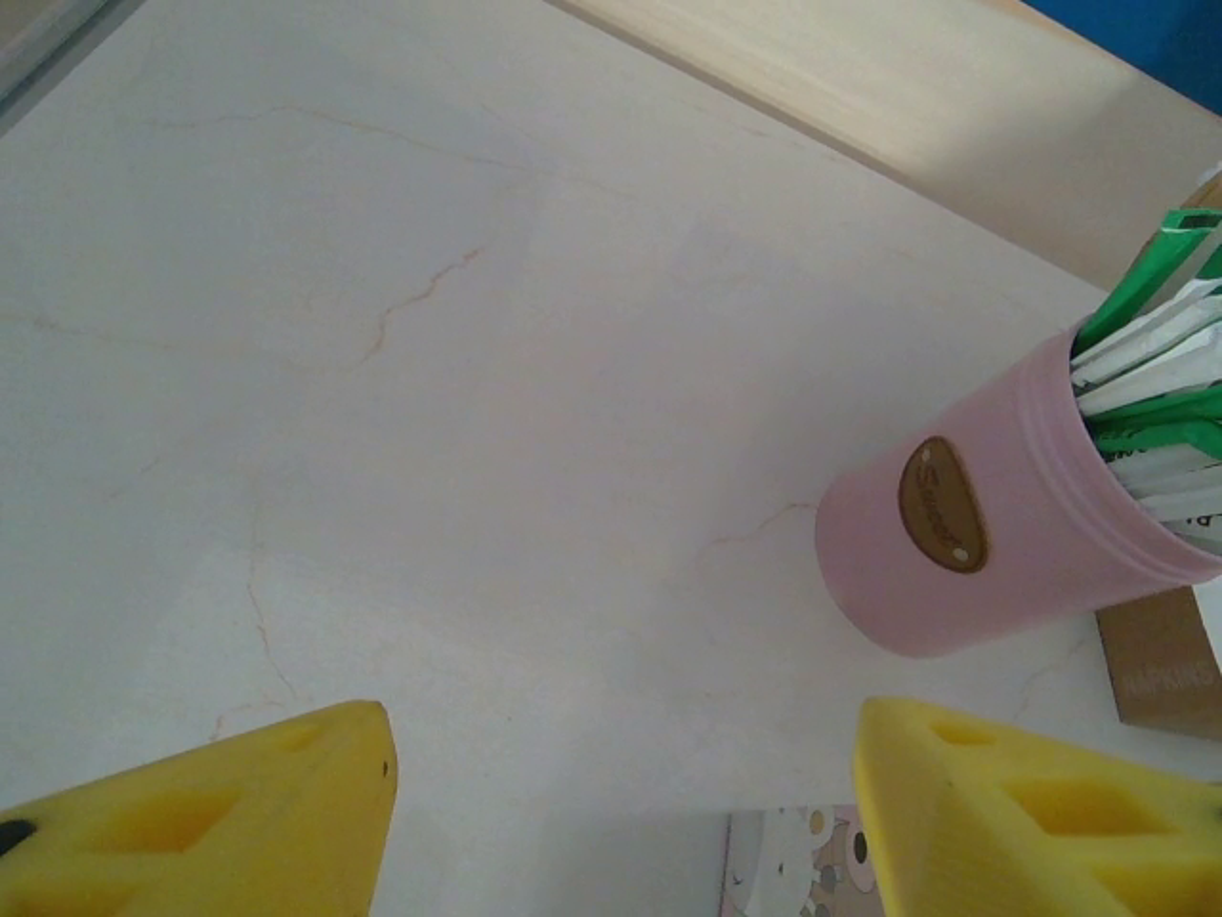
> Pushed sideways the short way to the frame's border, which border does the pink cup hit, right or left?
Right
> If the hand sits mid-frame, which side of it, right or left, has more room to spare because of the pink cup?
Left
